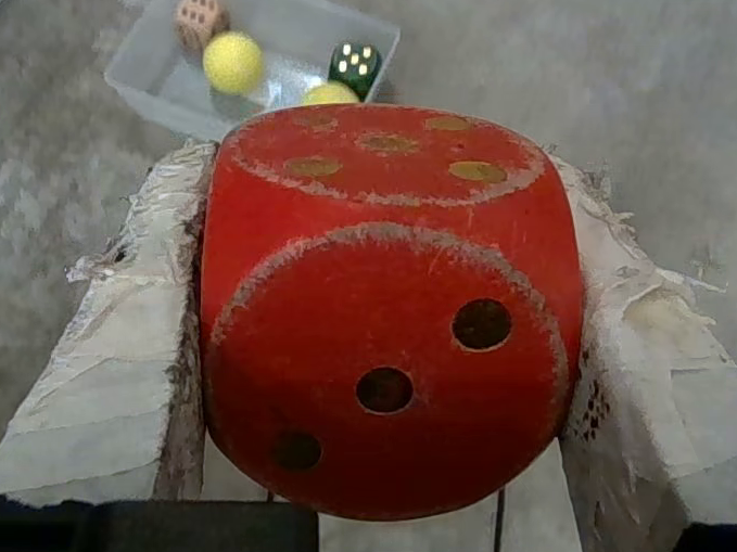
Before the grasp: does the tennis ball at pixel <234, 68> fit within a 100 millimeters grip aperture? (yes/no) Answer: yes
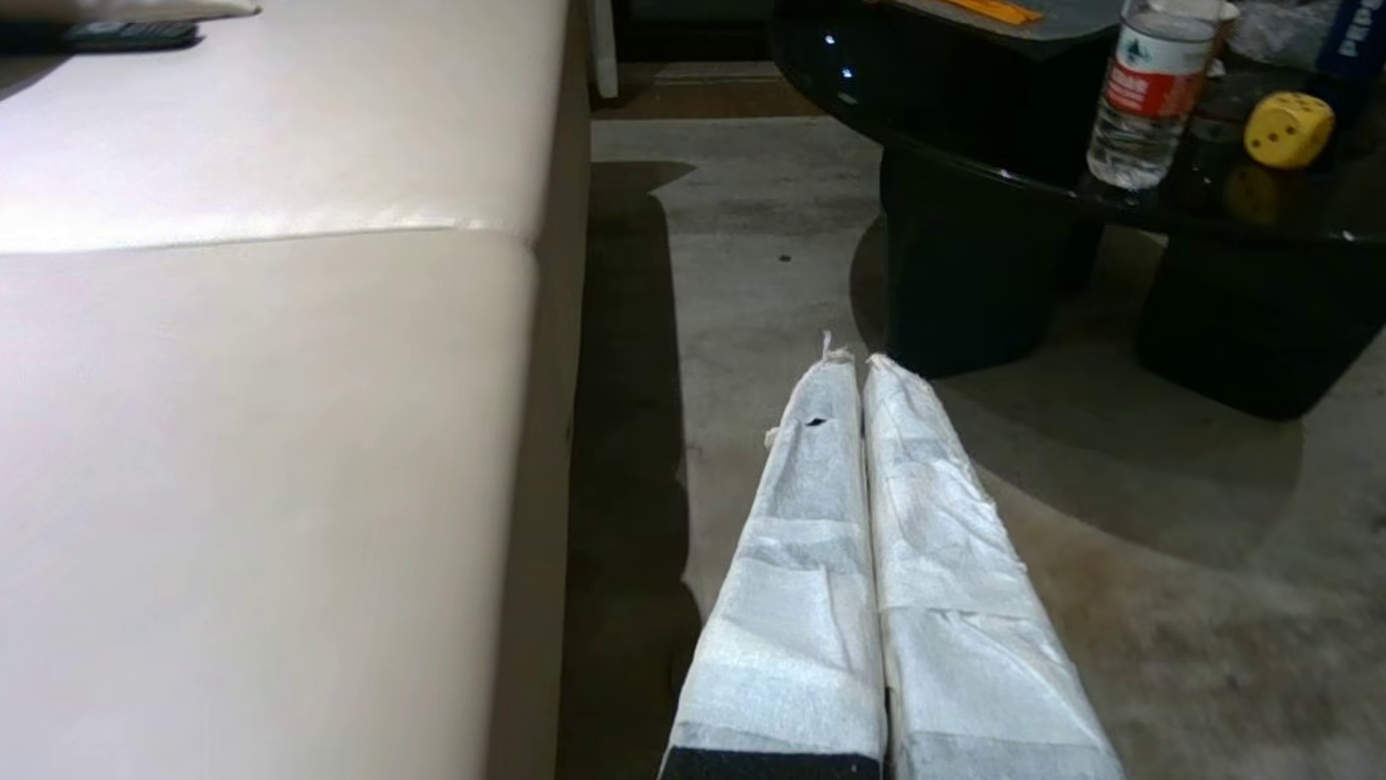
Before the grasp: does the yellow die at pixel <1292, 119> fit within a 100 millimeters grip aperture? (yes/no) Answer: yes
